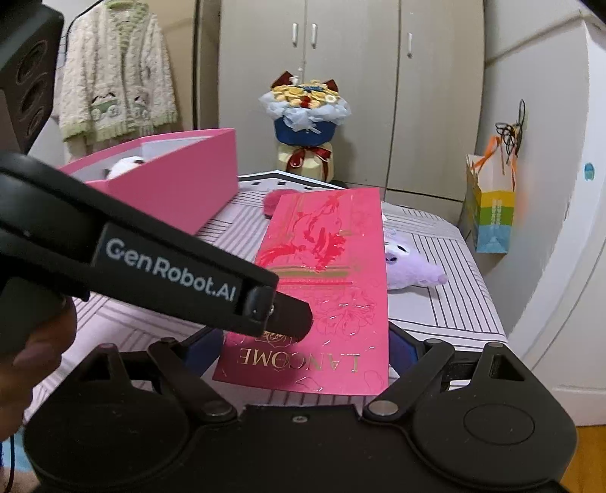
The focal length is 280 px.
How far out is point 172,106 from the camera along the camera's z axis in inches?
39.96

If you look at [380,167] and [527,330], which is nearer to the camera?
[527,330]

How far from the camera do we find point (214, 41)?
0.982m

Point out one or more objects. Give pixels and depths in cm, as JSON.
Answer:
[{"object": "purple plush toy", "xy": [409, 265], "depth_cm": 25.1}, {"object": "bouquet", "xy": [303, 113], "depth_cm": 71.6}, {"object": "colourful paper bag", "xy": [492, 212], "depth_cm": 58.8}, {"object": "open pink box", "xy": [181, 182], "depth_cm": 28.0}]

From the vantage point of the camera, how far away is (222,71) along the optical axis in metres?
0.907

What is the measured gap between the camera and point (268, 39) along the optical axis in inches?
32.13

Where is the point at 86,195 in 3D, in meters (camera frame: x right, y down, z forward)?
(-0.042, -0.013, 0.043)

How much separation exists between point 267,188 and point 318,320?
416 millimetres

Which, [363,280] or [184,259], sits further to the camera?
[363,280]

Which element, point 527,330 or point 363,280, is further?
point 527,330

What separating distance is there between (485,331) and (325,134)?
74.1 centimetres

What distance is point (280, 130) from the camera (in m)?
0.787

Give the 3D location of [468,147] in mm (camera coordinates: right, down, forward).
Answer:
(657, -453, 888)

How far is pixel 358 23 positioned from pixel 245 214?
35.91 inches

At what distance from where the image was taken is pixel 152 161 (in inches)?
8.71

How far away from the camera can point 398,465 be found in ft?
0.133

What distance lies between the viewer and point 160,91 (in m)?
0.948

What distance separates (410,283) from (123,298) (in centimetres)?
24.8
